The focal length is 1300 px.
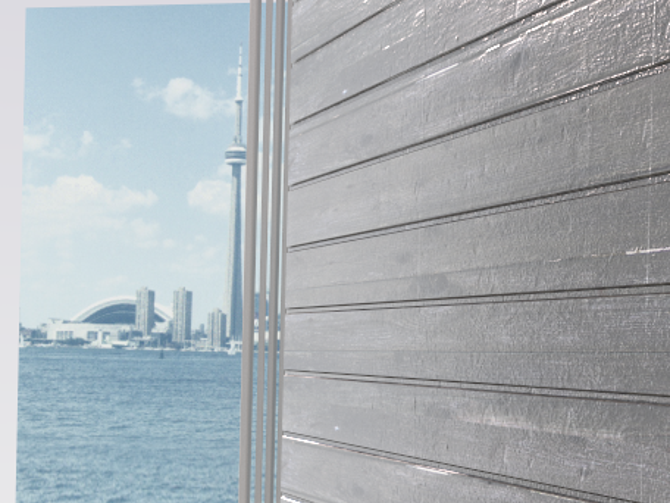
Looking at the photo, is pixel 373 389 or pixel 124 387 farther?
pixel 124 387

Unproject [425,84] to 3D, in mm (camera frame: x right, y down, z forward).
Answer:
(143, -263, 2106)

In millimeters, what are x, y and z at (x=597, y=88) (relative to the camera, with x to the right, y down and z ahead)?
(324, -199, 1648)

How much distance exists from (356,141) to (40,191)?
32136mm

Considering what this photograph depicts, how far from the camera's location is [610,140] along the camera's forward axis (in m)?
1.60

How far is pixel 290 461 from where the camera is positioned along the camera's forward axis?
8.56 ft

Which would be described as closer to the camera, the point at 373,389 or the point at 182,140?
the point at 373,389

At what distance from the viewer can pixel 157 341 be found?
3277cm

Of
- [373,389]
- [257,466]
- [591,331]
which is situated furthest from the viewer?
[257,466]

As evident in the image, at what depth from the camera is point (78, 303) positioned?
33176 millimetres

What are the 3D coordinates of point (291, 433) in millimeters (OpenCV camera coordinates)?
(-88, 368, 2623)

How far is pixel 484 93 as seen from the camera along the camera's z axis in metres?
1.92

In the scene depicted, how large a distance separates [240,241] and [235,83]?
3968 millimetres

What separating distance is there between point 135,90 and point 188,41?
71.2 inches

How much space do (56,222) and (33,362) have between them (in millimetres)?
3635

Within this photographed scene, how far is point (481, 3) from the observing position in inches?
76.5

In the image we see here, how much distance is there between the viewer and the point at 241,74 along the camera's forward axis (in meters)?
33.0

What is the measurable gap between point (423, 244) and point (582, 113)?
47 cm

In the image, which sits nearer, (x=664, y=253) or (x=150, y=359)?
(x=664, y=253)

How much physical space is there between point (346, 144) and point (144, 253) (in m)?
31.0

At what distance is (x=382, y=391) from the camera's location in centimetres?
220

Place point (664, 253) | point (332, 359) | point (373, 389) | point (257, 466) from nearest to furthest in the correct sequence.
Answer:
point (664, 253) < point (373, 389) < point (332, 359) < point (257, 466)

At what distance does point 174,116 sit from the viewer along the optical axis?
33177mm
